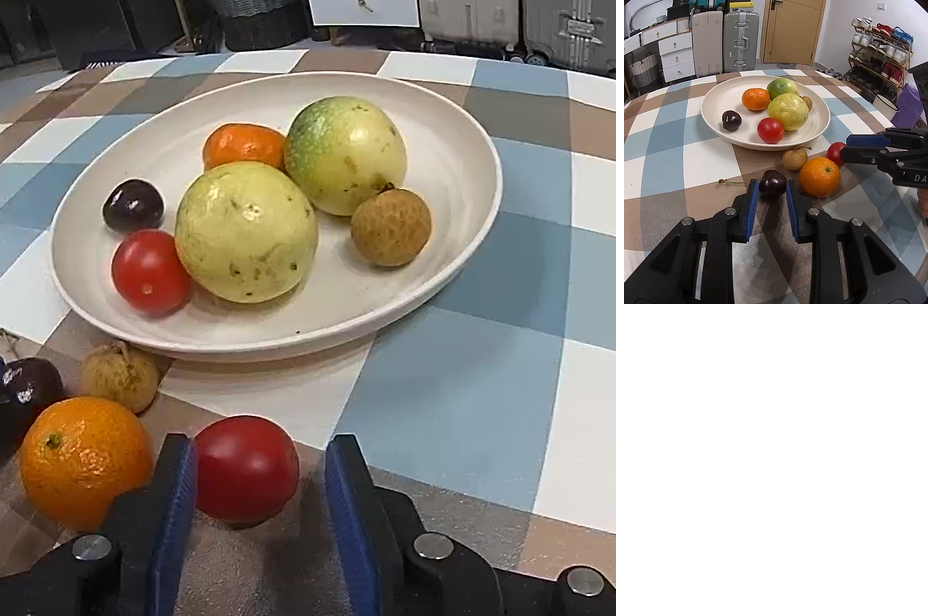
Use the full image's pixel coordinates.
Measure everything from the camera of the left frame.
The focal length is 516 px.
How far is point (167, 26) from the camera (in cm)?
220.5
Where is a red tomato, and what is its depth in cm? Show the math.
Position in the image: (246, 470)
Edge pixels: (244, 414), (250, 527)
Size in pixels = √((250 - 244)² + (527 - 414)²) = 113 px
Real size ≈ 3.2 cm
Distance = focal length × real size / size in pixels = 516 × 3.2 / 113 = 14.6 cm
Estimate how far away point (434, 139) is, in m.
0.249
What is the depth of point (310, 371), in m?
0.189
